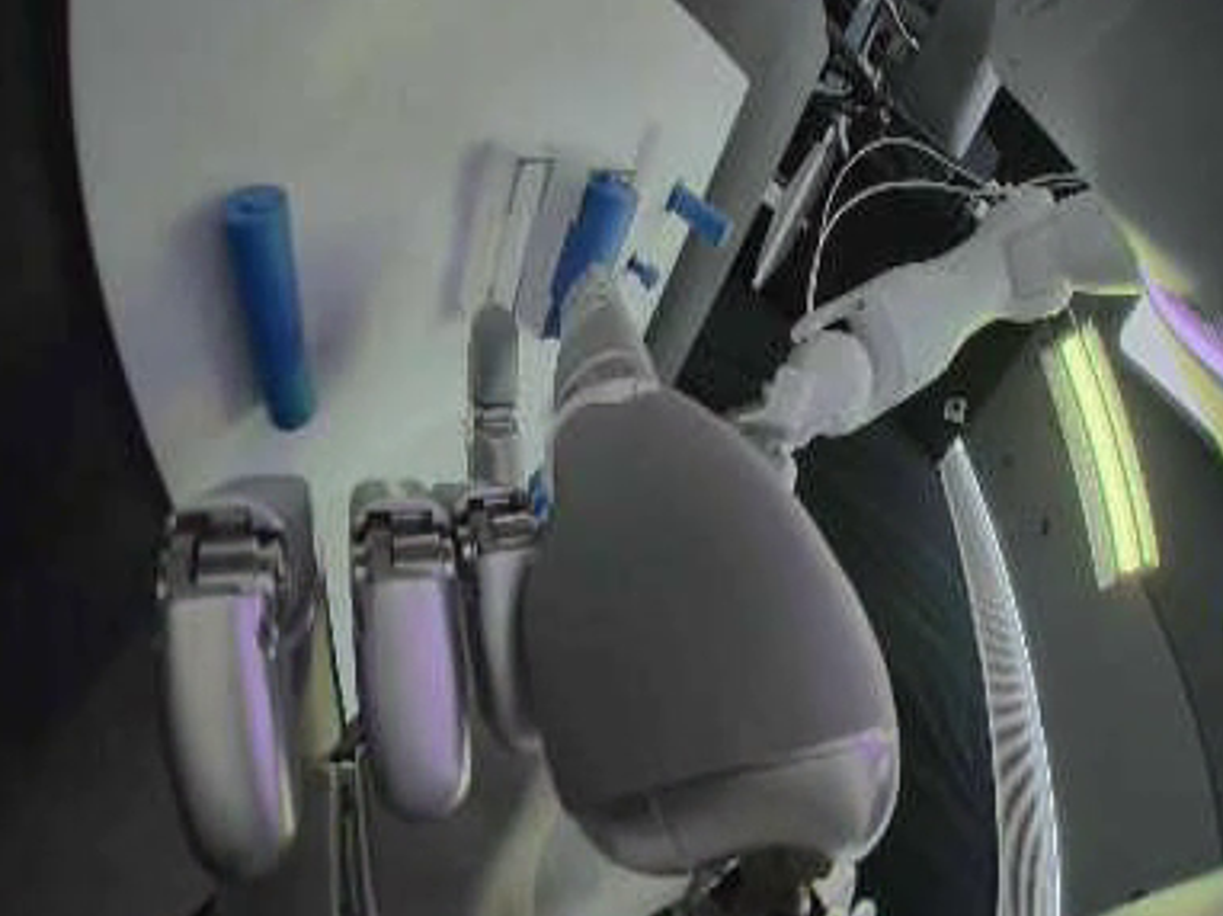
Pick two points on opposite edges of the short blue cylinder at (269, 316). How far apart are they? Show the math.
Actual size ≈ 4.9 cm
Edge pixels: (252, 186), (285, 427)
Size in pixels = √((285 - 252)² + (427 - 186)²) = 243 px
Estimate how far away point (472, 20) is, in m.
0.095
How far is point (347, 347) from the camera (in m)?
0.121
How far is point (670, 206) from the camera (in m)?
0.265
